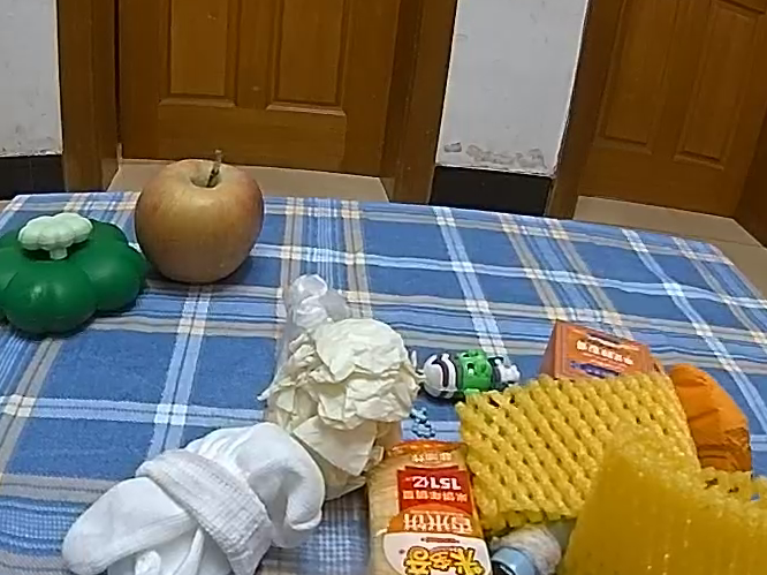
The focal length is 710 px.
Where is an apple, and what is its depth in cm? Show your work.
Position in the image: (200, 219)
Endpoints: (135, 235), (264, 207)
Apparent span = √((264 − 135)² + (235 − 207)²) = 132 px
True span ≈ 7.0 cm
Distance = focal length × true span ÷ apparent span = 710 × 7.0 ÷ 132 = 37.7 cm
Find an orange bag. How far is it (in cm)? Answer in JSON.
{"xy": [713, 415], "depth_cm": 22.7}
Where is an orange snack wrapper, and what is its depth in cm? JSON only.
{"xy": [431, 549], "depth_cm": 21.6}
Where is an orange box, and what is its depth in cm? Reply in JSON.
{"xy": [604, 352], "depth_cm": 27.4}
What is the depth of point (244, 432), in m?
0.229
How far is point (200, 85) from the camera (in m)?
1.902
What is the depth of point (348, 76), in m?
1.859
